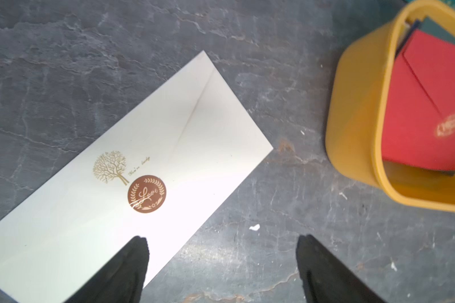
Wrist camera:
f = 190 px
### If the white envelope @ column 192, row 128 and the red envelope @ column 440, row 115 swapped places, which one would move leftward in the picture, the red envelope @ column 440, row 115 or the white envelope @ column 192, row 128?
the red envelope

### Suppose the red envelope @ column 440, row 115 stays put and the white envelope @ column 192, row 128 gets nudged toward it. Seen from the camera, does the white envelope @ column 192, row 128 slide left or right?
right

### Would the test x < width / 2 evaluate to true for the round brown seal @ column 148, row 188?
yes

